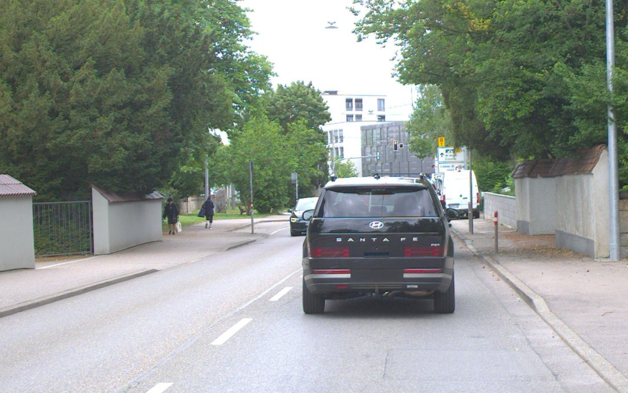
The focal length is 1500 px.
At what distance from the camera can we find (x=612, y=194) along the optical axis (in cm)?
2893

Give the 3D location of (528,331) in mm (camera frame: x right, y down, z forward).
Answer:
(2486, 1563, 17346)

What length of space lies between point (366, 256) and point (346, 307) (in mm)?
1131

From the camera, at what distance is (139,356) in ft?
48.9

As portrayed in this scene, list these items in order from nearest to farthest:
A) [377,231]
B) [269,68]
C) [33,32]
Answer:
[377,231]
[33,32]
[269,68]

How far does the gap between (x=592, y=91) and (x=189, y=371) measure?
17.0 m

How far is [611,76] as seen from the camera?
28.7m

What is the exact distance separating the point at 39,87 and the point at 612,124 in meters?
20.1

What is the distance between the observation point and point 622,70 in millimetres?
28221

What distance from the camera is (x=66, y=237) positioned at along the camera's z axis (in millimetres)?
43006

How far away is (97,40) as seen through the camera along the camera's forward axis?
43.3 metres

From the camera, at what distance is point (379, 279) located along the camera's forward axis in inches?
685

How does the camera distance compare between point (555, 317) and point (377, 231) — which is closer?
point (377, 231)

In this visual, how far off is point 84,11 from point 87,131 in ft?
18.4

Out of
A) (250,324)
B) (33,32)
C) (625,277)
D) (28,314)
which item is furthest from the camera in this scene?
(33,32)

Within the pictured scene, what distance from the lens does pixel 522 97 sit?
30.5 metres

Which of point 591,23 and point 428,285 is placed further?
point 591,23

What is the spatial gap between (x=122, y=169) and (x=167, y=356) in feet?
92.4

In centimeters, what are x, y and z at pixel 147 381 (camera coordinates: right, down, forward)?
(-143, 157, 1283)

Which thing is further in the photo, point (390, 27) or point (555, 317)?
point (390, 27)

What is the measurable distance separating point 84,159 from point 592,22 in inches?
704

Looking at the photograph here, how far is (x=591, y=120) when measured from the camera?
96.3 feet

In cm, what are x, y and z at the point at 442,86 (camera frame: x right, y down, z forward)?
(300, -254, 3481)
